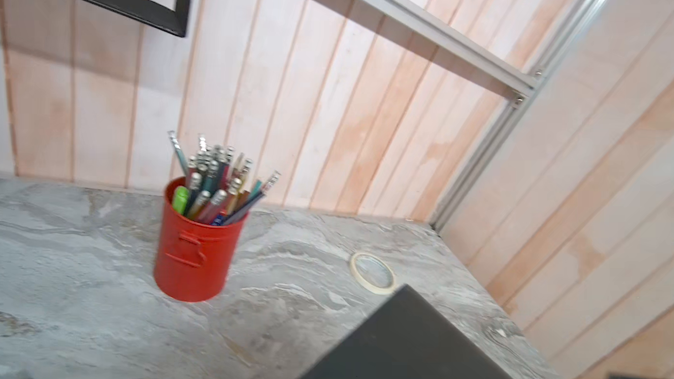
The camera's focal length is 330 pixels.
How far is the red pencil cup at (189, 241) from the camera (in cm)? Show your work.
Physical span: about 8.2 cm
Edge pixels: (160, 232), (232, 255)
Span in pixels = sqrt((232 - 160)^2 + (255 - 232)^2) = 76 px
Distance = focal length * physical span / span in pixels = 330 * 8.2 / 76 = 35.6 cm
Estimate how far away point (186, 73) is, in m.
0.475
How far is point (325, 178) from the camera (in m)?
0.688
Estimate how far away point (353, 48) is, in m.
0.553
